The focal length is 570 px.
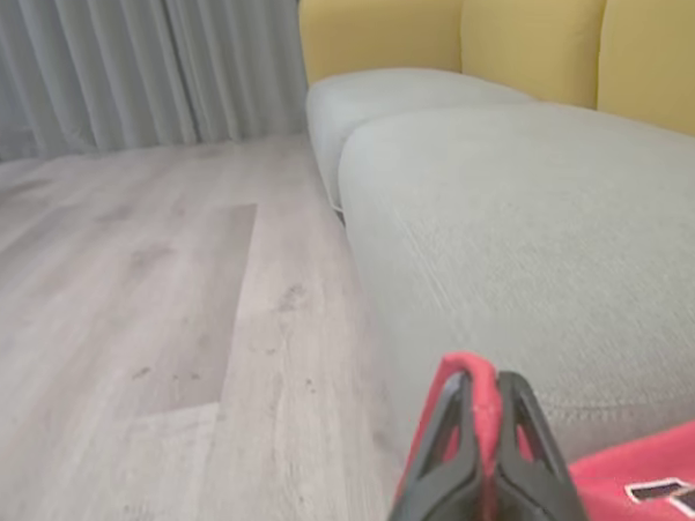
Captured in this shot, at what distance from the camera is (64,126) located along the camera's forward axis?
3407mm

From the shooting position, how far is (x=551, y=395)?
0.312 metres

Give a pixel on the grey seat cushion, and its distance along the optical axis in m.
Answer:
(668,250), 0.406 m

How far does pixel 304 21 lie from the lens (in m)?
2.491

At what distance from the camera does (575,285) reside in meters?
0.387

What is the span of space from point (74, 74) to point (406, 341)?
10.832 ft

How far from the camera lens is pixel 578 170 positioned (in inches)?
24.84

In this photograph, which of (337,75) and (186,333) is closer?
(186,333)

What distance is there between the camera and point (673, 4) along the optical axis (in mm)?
971

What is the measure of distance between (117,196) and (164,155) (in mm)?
764

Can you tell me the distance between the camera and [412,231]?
2.022 ft

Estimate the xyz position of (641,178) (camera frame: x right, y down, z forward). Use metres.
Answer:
(0.315, -0.094, 0.577)

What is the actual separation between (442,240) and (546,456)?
18.71 inches

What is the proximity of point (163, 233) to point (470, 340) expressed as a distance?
1.633m

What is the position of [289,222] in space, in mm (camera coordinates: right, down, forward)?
(-167, -112, 1865)

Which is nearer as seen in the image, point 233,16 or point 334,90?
point 334,90

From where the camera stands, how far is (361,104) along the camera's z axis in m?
1.523

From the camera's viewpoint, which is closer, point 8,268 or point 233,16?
point 8,268
